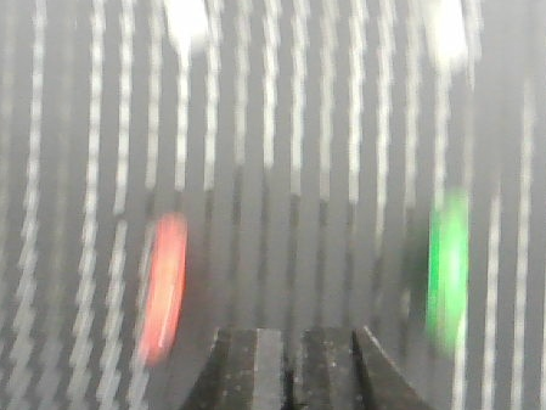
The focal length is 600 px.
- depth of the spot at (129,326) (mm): 333
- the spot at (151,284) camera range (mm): 333
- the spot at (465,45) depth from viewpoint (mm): 340
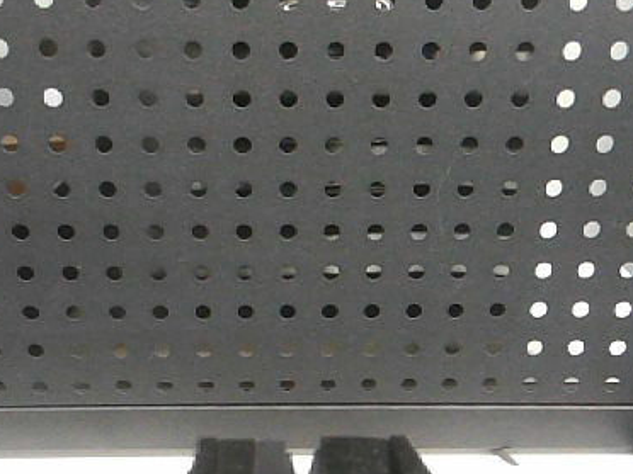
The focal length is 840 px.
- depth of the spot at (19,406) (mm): 334
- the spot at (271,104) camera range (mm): 297
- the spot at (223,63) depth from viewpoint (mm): 293
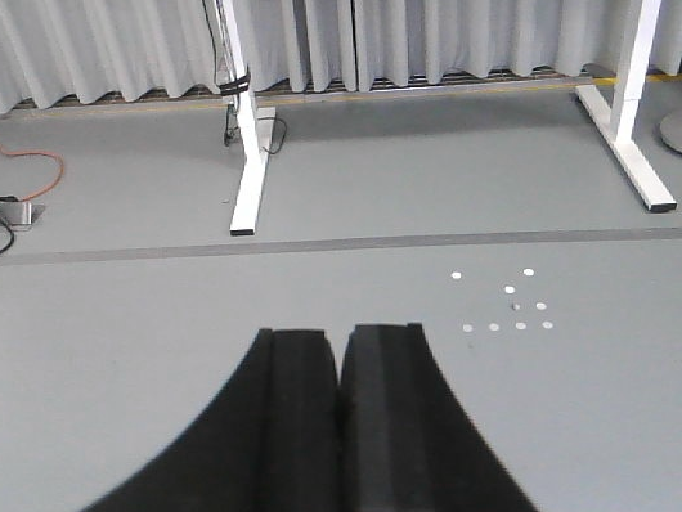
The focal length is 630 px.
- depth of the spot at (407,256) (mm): 1482
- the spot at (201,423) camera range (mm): 98
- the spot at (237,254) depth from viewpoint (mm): 1537
